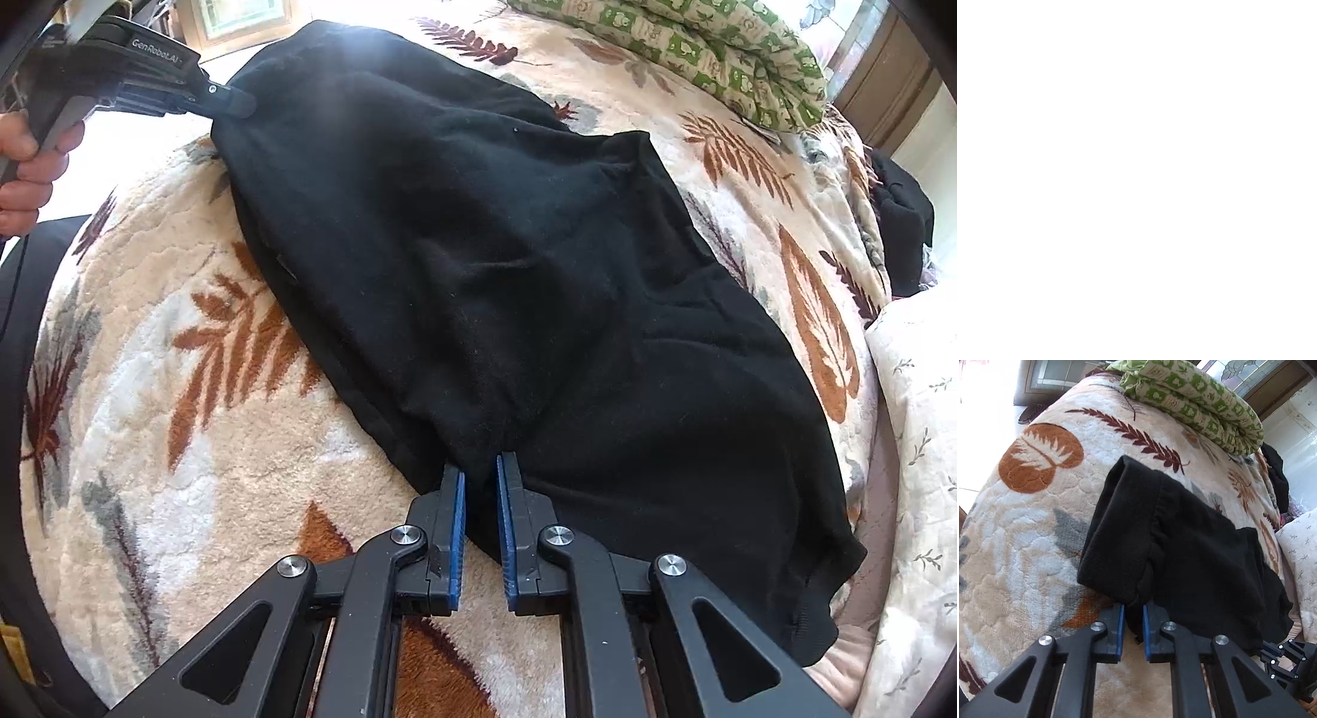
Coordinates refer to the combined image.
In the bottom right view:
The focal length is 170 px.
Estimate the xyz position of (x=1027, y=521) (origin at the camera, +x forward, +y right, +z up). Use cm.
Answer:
(12.5, -9.7, 1.7)

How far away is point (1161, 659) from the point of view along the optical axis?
0.062m

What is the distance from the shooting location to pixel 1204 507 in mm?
184

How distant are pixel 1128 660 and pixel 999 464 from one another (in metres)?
0.254

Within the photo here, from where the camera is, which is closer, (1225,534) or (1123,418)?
(1225,534)

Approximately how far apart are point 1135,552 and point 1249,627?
0.219 meters

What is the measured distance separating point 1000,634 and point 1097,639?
92 mm

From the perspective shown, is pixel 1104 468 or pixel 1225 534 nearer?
pixel 1104 468

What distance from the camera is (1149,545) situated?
12.1cm

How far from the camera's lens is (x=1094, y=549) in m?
0.109

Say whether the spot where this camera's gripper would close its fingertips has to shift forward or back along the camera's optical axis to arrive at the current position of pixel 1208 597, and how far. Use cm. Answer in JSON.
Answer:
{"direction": "forward", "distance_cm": 3.0}

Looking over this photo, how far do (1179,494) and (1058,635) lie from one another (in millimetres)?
156

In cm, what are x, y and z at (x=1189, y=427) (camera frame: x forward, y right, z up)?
(36.6, 13.9, 30.0)

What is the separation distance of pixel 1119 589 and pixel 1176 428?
1.147ft

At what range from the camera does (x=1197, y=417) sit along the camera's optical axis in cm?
33.6

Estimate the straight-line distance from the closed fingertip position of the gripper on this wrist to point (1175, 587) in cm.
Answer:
3.9

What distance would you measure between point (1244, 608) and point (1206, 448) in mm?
364

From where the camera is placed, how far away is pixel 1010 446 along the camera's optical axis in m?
0.152

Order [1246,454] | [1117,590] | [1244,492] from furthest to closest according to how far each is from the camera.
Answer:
[1246,454], [1244,492], [1117,590]

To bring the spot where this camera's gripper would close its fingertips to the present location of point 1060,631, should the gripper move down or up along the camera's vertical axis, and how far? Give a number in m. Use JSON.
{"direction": "down", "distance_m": 0.028}

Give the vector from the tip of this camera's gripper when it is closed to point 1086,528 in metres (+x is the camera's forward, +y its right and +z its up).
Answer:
(0.019, -0.041, 0.052)

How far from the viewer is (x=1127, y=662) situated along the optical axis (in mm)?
117

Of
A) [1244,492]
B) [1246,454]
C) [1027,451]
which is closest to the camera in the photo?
[1027,451]

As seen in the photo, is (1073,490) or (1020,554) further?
(1073,490)

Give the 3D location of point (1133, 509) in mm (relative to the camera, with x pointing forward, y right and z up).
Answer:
(123, -3, 22)

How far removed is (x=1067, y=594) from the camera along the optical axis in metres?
0.119

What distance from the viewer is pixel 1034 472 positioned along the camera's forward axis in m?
0.145
